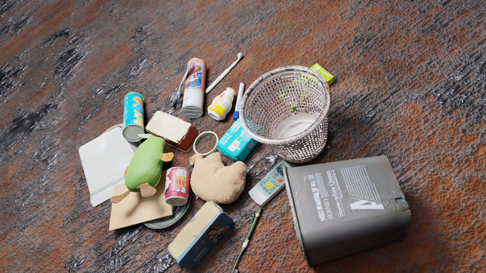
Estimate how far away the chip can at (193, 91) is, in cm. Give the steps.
Edges: (196, 57), (192, 118)
True size parallel to the image plane: about 20.9 cm
Size in pixels = sqrt((196 - 192)^2 + (118 - 57)^2) = 61 px
Focal length: about 350 px
Distance from the camera = focal length * true size / size in pixels = 350 * 20.9 / 61 = 119.9 cm
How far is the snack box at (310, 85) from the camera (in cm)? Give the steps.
Edges: (279, 94), (331, 94)
True size parallel to the image plane: about 15.6 cm
Size in pixels = 331 - 279 = 52 px
Distance from the camera = focal length * true size / size in pixels = 350 * 15.6 / 52 = 105.0 cm
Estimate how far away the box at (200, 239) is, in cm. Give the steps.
Edges: (222, 209), (176, 262)
True size parallel to the image plane: about 18.0 cm
Size in pixels = sqrt((222 - 176)^2 + (262 - 209)^2) = 70 px
Distance from the camera = focal length * true size / size in pixels = 350 * 18.0 / 70 = 90.0 cm
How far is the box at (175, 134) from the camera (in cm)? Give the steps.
Edges: (149, 120), (194, 141)
True size parallel to the image plane: about 15.9 cm
Size in pixels = sqrt((194 - 149)^2 + (141 - 120)^2) = 50 px
Distance from the camera = focal length * true size / size in pixels = 350 * 15.9 / 50 = 111.3 cm
